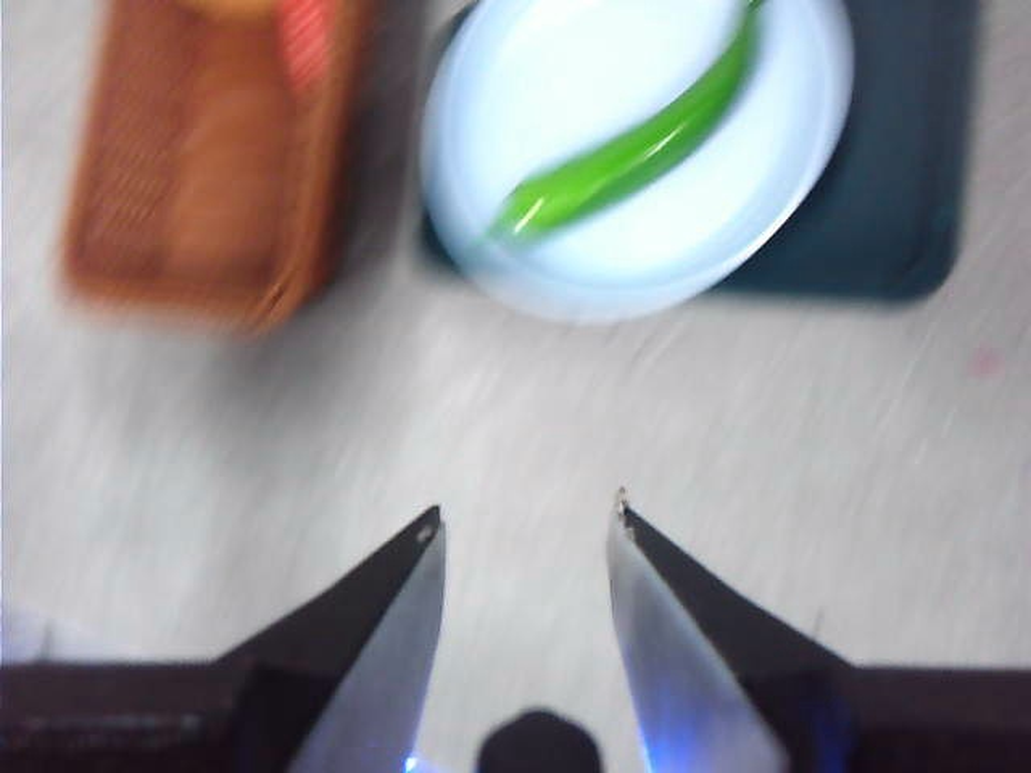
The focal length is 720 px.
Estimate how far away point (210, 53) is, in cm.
48.1
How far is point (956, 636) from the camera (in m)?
0.293
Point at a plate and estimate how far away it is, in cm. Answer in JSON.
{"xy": [774, 226], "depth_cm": 31.2}
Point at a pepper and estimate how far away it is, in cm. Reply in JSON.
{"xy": [637, 148], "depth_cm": 33.3}
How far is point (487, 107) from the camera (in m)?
0.388
